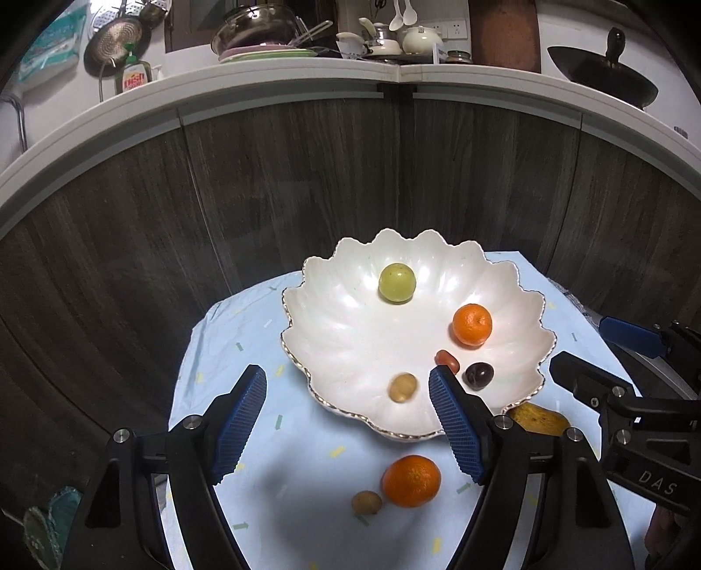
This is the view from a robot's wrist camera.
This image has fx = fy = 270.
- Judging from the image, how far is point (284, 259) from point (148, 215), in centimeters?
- Approximately 25.5 cm.
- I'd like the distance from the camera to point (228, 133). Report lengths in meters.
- Approximately 0.299 m.
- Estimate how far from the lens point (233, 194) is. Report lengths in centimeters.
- Approximately 35.3 cm.
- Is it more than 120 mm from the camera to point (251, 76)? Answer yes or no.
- Yes.
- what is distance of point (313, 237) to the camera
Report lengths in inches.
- Approximately 19.7 in.
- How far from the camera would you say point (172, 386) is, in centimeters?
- Approximately 41.0 cm.
